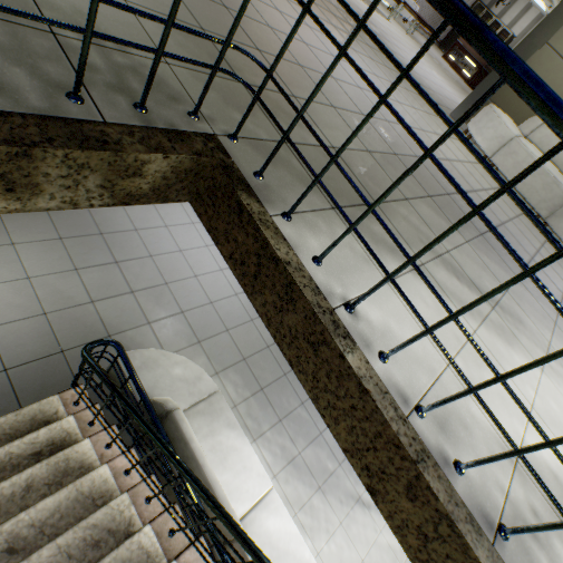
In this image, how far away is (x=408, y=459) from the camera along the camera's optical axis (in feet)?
4.15

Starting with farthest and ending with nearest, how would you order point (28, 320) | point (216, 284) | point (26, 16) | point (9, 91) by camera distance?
point (216, 284) → point (28, 320) → point (9, 91) → point (26, 16)

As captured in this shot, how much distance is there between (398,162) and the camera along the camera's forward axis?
9.99 feet

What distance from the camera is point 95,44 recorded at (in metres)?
1.59

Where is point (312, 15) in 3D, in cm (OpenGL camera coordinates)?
(12, 102, -133)

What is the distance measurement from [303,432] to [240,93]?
14.9 ft

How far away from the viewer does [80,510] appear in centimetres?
296

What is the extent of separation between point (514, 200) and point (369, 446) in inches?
40.1

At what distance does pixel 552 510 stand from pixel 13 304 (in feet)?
16.3

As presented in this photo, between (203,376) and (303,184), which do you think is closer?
(303,184)

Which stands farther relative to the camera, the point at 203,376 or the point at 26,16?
the point at 203,376

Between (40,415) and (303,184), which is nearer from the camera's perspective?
(303,184)

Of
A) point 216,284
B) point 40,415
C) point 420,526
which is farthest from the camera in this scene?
point 216,284

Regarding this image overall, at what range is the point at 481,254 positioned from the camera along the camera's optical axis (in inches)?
114

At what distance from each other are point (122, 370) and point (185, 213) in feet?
11.1

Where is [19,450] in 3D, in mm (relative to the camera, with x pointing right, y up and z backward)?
(-2209, -1433, -3246)

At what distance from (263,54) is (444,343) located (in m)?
2.43

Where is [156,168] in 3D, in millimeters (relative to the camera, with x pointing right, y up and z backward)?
(-503, 461, -1484)

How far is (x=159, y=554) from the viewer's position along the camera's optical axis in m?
2.76

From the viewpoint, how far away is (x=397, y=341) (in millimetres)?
1586

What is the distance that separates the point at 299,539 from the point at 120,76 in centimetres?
426

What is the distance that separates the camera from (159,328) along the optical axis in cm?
491

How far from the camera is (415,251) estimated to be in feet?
7.28
